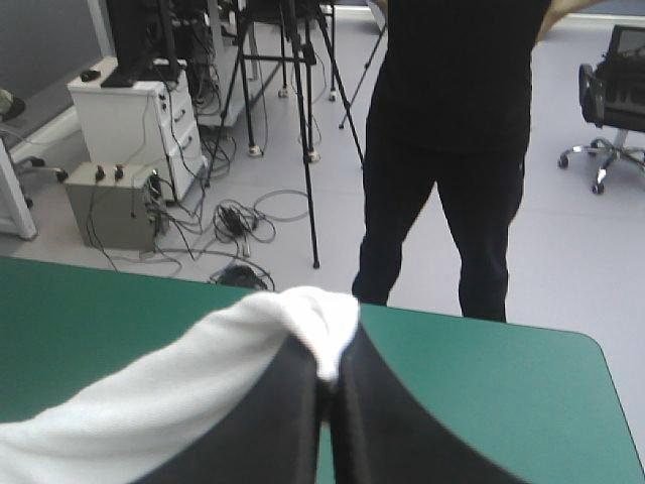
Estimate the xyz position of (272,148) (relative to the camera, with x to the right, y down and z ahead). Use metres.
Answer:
(-0.301, -0.433, 3.072)

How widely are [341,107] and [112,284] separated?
2.92 m

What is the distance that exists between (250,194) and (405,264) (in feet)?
3.12

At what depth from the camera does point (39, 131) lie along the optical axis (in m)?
3.07

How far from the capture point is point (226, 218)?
93.51 inches

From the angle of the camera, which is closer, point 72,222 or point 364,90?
point 72,222

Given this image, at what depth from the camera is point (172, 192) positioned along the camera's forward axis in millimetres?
2481

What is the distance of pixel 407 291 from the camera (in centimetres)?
200.8

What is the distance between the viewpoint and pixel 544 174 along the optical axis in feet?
9.07

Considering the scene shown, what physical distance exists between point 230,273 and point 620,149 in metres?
2.20

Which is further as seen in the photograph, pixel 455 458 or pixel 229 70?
pixel 229 70

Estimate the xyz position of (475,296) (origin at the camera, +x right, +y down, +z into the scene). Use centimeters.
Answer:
(42.6, 21.7, 138.5)

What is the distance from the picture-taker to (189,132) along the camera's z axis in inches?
101.39

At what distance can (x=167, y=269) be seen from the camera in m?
2.16

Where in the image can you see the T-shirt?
[203,383]

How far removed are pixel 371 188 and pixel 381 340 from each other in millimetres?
599

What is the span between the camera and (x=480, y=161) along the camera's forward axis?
1.12 meters

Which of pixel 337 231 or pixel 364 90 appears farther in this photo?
pixel 364 90
